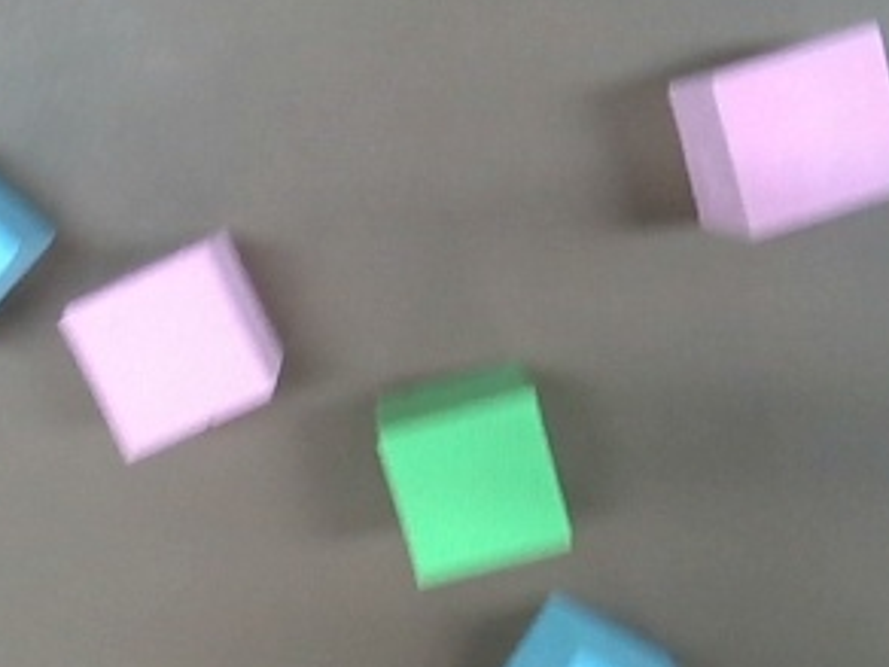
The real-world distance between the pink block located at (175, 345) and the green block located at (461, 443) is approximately 11.3 cm.
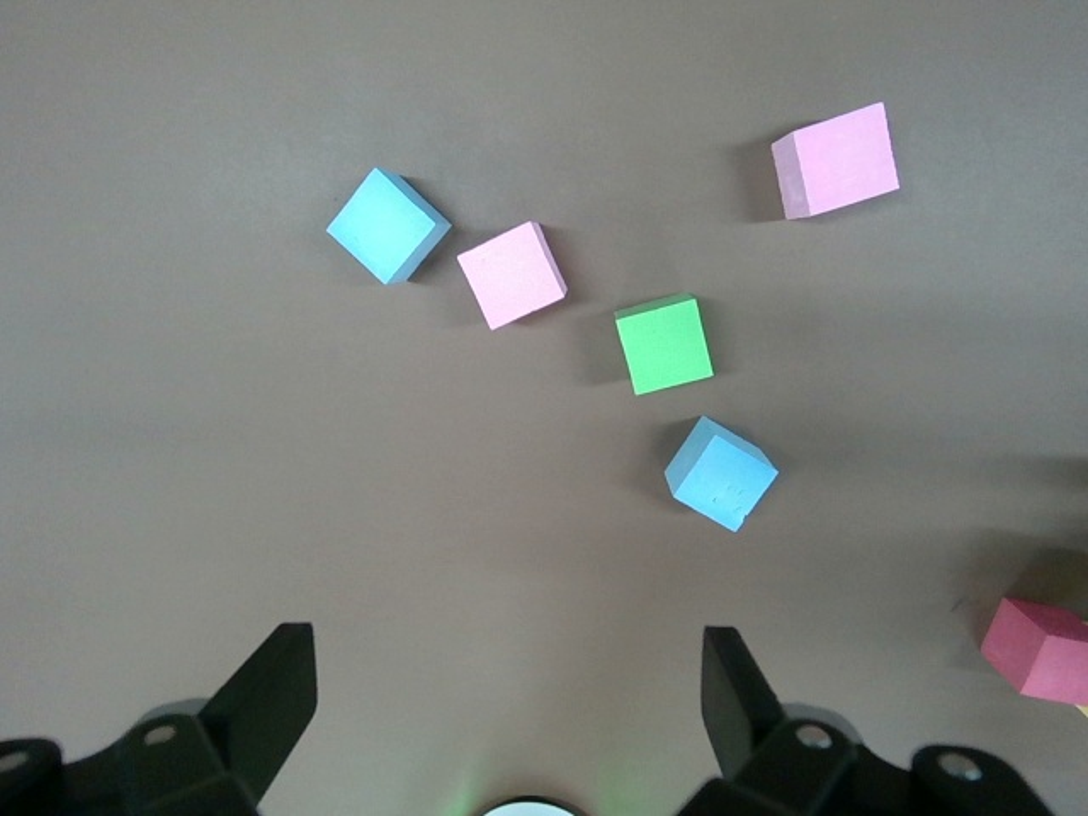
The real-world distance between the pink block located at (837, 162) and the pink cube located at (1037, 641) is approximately 42.8 cm.
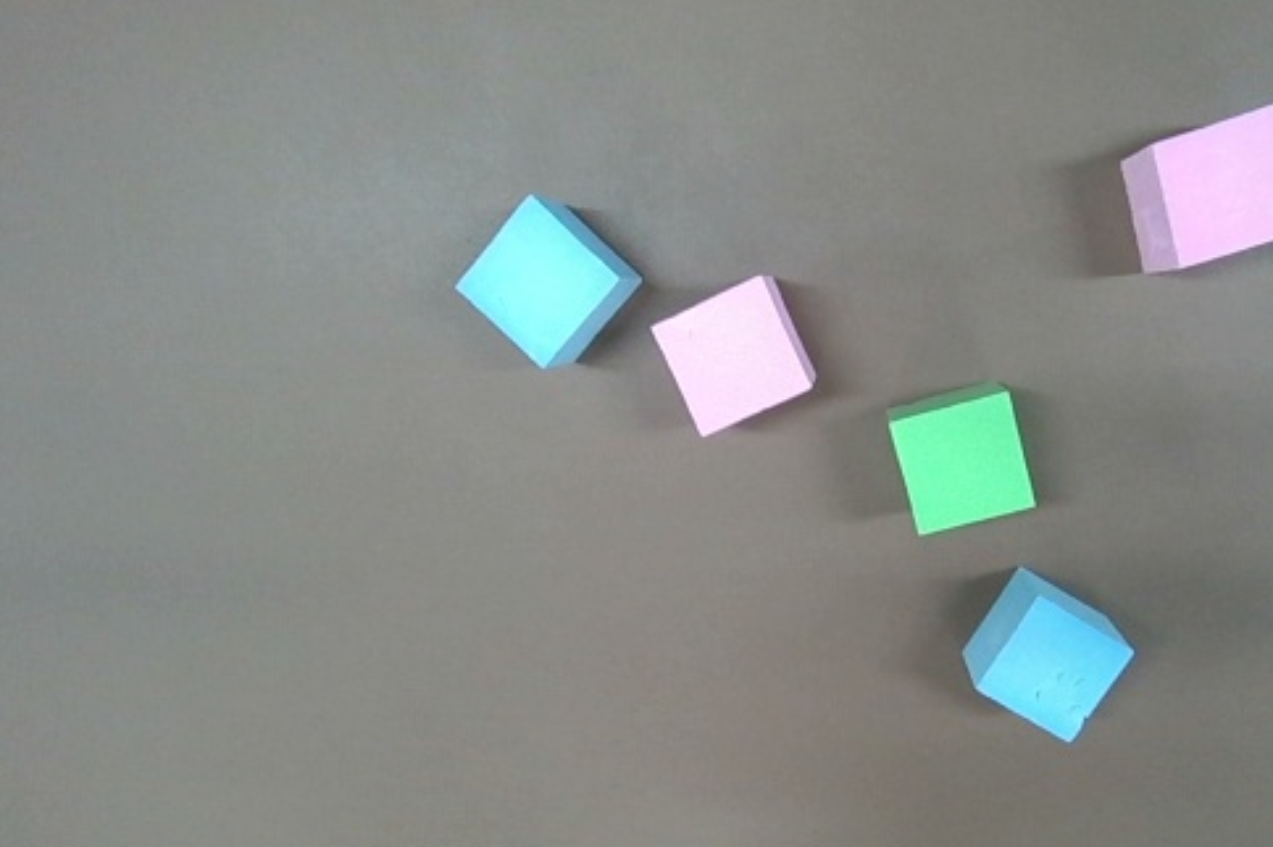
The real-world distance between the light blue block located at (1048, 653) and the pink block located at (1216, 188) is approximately 23.9 cm.
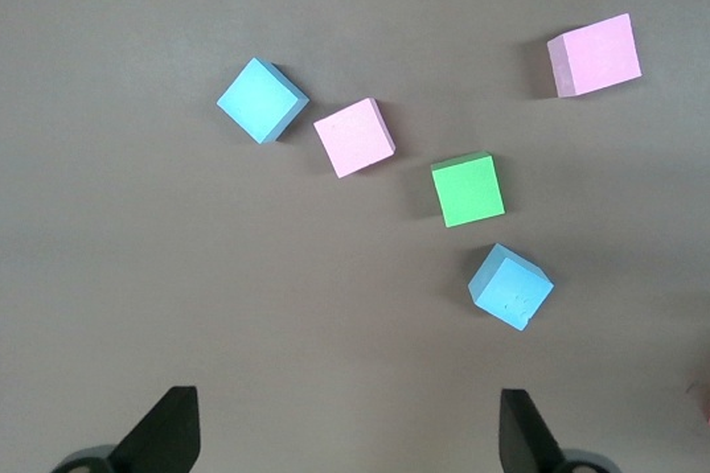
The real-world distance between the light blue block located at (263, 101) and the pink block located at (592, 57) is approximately 31.9 cm.
